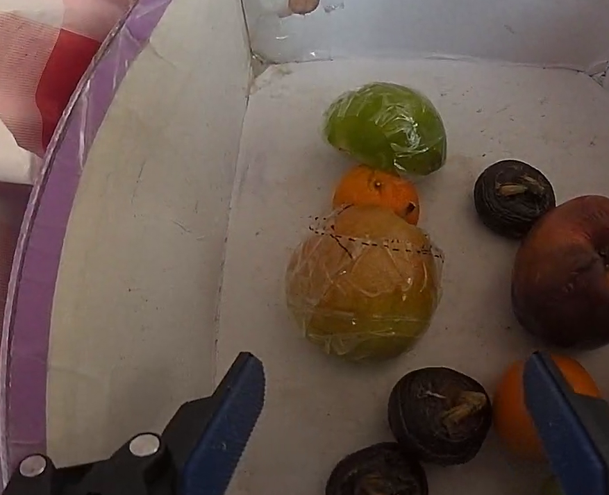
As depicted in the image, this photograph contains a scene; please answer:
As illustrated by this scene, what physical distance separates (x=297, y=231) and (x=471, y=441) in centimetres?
12.4

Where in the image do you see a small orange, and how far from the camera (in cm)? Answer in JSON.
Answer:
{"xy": [376, 193], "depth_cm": 17.5}

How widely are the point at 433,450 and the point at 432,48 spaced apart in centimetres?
22.6

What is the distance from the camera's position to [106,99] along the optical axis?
116 mm

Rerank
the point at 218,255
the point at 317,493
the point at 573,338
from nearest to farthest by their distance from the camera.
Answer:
the point at 573,338 < the point at 317,493 < the point at 218,255

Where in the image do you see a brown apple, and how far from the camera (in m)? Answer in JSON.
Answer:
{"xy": [585, 273], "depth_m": 0.128}

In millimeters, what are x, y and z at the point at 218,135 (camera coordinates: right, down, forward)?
(-44, -54, 204)

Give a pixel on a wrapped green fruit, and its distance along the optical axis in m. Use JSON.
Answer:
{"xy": [387, 127], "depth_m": 0.173}

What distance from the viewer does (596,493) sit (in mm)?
55

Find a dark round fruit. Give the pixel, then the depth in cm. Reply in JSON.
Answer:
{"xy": [440, 415], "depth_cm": 14.3}

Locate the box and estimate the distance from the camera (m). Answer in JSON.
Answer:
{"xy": [50, 182], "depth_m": 0.097}

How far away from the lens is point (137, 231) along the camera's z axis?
13.7 cm

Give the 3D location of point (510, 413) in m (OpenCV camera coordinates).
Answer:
(0.072, 0.061, 0.134)

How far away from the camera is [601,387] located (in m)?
0.155

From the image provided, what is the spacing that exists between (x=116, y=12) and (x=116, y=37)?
56mm

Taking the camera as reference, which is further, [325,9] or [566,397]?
[325,9]

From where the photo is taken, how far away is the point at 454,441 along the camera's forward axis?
5.51 inches

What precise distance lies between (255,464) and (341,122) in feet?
0.504

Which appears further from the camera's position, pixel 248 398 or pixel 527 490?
pixel 527 490

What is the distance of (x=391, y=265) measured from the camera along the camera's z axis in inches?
5.90

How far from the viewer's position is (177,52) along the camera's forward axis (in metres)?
0.152

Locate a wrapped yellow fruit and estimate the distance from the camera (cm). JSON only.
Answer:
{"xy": [362, 283], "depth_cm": 14.8}

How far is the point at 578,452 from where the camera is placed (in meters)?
0.067
